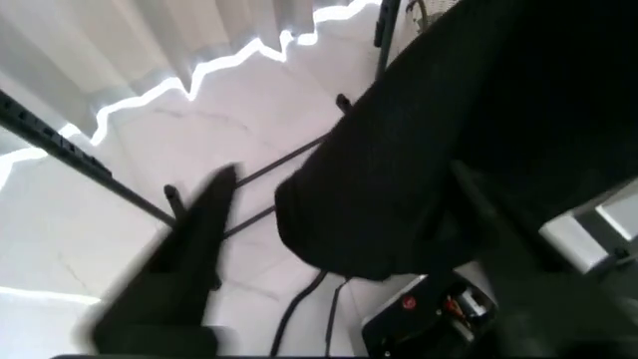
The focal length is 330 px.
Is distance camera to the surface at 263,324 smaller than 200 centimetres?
yes
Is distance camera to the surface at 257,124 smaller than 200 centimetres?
yes
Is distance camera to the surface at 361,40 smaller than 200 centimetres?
yes
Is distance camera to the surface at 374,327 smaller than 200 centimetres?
yes
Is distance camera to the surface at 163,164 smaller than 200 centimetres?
yes
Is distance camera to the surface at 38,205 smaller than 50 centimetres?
no
